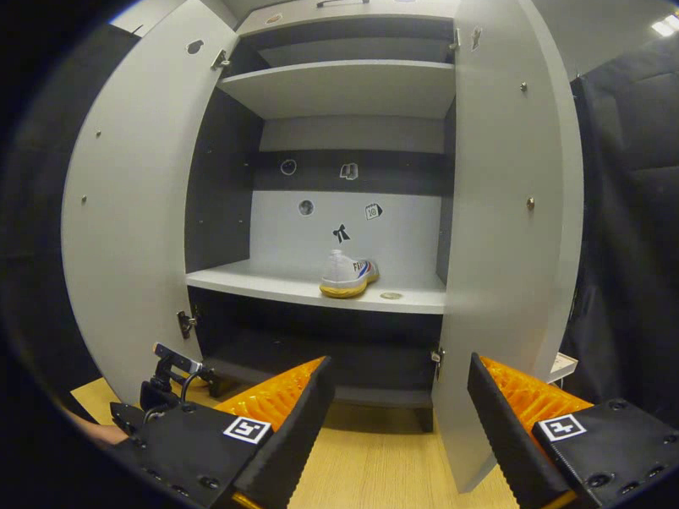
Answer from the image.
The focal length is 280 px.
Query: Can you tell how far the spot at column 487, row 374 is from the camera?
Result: 10.9 centimeters
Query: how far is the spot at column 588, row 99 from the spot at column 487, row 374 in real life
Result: 121.3 centimeters
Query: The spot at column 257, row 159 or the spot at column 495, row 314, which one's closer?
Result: The spot at column 495, row 314
